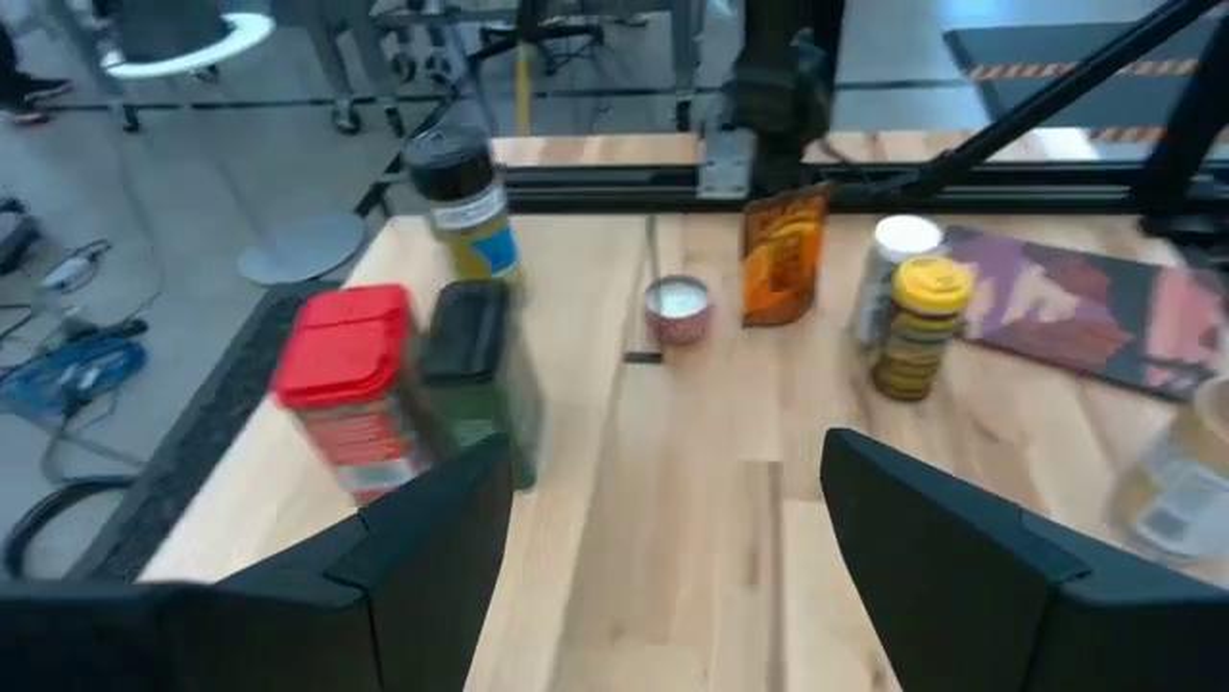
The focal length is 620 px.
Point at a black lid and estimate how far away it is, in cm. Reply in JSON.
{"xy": [463, 354], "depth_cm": 24.0}
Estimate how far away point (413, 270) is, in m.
0.420
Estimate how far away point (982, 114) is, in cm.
218.0
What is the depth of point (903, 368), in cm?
45.9
